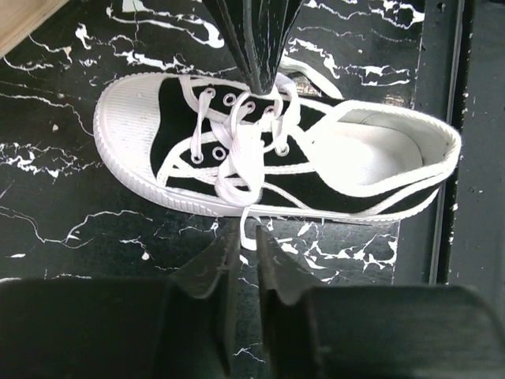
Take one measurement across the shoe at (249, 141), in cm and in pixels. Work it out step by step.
Real size ≈ 22.3 cm
Opposite edges: (96, 144), (460, 139)
Apparent size = sqrt((460 - 96)^2 + (144 - 139)^2) = 364 px
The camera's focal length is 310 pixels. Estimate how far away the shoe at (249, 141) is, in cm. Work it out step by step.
Depth = focal length * real size / apparent size = 310 * 22.3 / 364 = 19.0 cm
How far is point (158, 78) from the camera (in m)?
0.211
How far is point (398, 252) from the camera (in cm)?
25.3
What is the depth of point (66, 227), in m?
0.235
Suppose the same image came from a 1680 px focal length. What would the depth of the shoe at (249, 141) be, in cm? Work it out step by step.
Depth = focal length * real size / apparent size = 1680 * 22.3 / 364 = 102.9 cm
